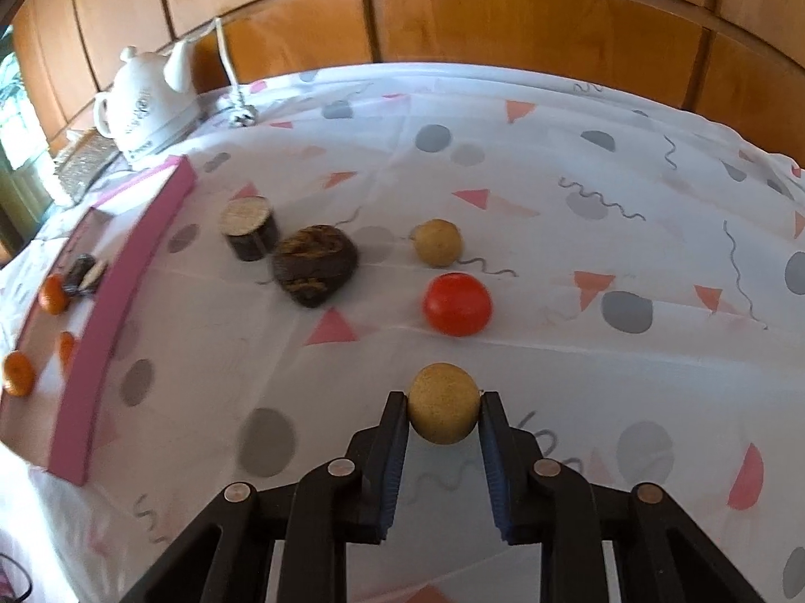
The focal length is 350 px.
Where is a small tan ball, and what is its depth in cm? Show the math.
Pixel: (445, 398)
Edges: (444, 363), (444, 444)
Size in the image = 444 - 363 = 81 px
Physical size ~ 2.7 cm
Distance from the camera = focal length * physical size / size in the image = 350 * 2.7 / 81 = 11.7 cm
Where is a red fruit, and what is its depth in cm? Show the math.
Pixel: (457, 306)
Edges: (422, 304), (491, 304)
Size in the image = 491 - 422 = 69 px
Physical size ~ 3.0 cm
Distance from the camera = focal length * physical size / size in the image = 350 * 3.0 / 69 = 15.2 cm
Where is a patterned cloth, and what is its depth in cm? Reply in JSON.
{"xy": [689, 329], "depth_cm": 15.4}
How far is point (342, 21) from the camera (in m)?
0.30
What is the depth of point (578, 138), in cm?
23.9
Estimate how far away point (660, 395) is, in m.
0.14
